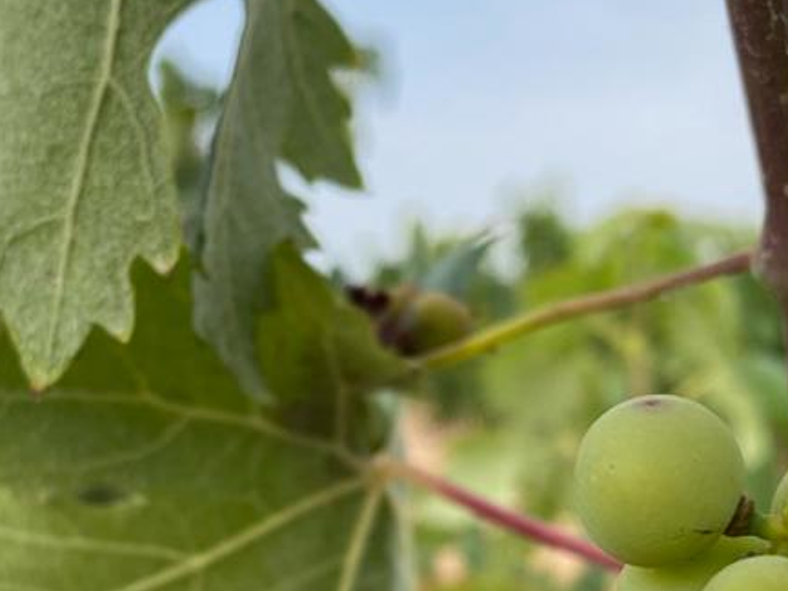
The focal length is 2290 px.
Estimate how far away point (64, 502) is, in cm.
22.7
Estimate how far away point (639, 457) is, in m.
0.143
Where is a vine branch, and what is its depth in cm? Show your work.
Pixel: (581, 310)
Edges: (417, 360), (754, 257)
Size in pixels = √((754 - 417)² + (360 - 257)²) = 352 px
Actual size ≈ 2.9 cm
Depth = focal length × actual size / size in pixels = 2290 × 2.9 / 352 = 18.9 cm
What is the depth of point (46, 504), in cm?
22.8
